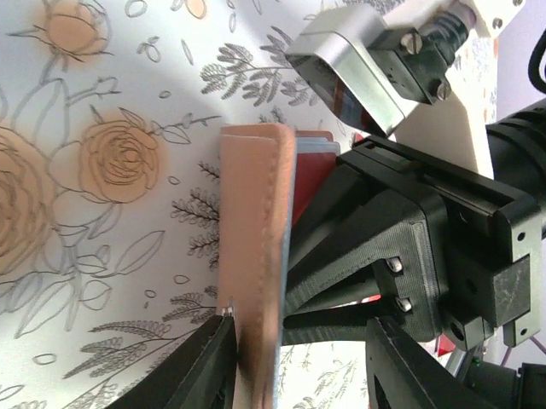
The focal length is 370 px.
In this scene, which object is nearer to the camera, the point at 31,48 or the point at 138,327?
the point at 31,48

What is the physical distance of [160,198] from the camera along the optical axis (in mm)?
132

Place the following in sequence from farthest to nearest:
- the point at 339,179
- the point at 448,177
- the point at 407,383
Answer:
the point at 339,179, the point at 448,177, the point at 407,383

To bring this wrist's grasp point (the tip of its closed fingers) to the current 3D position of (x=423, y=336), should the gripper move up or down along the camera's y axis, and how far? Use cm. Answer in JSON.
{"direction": "down", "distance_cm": 2.0}

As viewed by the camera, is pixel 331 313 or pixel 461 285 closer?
pixel 461 285

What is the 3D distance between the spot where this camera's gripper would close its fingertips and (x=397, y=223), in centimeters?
5.3

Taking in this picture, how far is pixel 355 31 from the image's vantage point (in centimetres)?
11.1

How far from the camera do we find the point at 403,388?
69 millimetres

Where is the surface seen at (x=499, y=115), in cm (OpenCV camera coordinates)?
(44.8, -17.6, 69.8)

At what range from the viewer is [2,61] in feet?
0.31

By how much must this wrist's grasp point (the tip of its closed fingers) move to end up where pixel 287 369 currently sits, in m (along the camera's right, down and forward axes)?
(0.000, 0.054, 0.102)

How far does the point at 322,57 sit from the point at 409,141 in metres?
0.07

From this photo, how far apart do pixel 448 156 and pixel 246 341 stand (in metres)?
0.10

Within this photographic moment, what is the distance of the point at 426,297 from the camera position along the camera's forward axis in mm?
140

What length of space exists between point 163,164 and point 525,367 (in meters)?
0.58

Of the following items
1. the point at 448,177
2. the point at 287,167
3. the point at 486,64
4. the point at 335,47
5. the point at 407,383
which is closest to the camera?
the point at 407,383

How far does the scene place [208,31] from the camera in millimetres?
143

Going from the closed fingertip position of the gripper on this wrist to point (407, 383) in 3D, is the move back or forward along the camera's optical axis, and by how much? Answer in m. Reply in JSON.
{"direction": "back", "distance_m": 0.029}

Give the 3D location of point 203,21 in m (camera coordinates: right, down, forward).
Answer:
(-0.026, -0.069, 0.141)

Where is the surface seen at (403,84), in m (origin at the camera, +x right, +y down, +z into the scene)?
(0.042, -0.038, 0.115)

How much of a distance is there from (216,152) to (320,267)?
61mm

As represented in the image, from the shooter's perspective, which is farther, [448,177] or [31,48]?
[448,177]

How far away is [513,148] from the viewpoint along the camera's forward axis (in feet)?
0.48

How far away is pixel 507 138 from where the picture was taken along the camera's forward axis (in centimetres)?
14.8

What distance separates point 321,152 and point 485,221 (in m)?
0.08

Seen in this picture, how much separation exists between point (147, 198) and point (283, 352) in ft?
0.37

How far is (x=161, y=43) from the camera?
12.8cm
